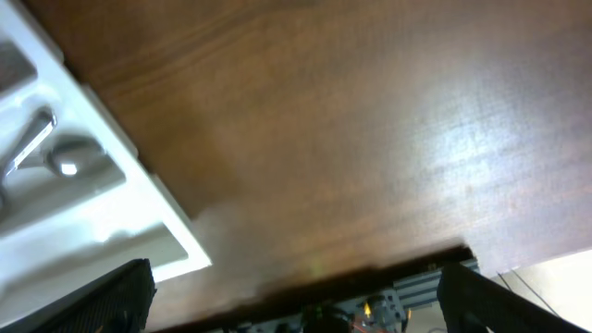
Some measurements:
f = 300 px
Question: Which has the lower depth value, the spot at pixel [574, 243] or the spot at pixel [223, 104]?
Answer: The spot at pixel [223, 104].

Question: I'd like the distance from the camera to the spot at pixel [394, 289].
Answer: Around 36.6 centimeters.

Question: Which is farther from the spot the photo was taken from, the spot at pixel [25, 227] or the spot at pixel [419, 18]?
Answer: The spot at pixel [25, 227], by depth.

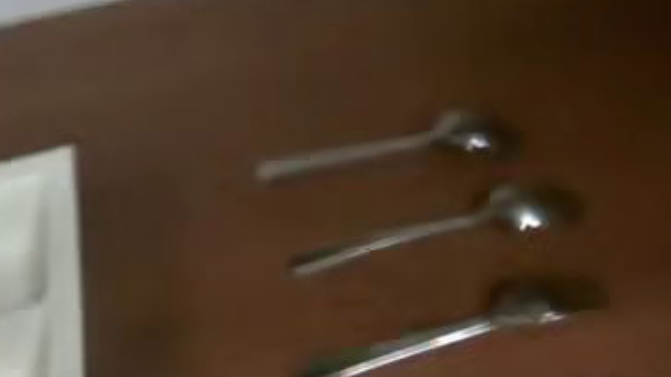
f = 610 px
Question: Which has the lower depth value, the spot at pixel [238, 359] or the spot at pixel [548, 144]?
Answer: The spot at pixel [238, 359].

Question: I'd like the distance from the camera to the spot at pixel [382, 286].
Answer: Around 36.1 centimeters.

Question: Which is farther from the spot the photo was taken from, the spot at pixel [290, 142] or the spot at pixel [632, 247]?
Answer: The spot at pixel [290, 142], by depth.

